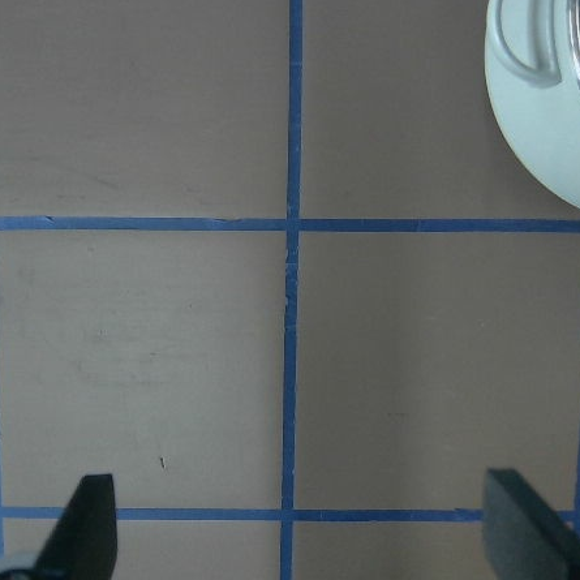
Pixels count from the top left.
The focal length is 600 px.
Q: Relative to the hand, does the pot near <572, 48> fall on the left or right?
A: right
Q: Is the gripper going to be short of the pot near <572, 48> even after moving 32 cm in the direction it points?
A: nope
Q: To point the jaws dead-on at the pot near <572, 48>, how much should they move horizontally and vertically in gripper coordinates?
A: right by 16.0 cm and up by 15.7 cm
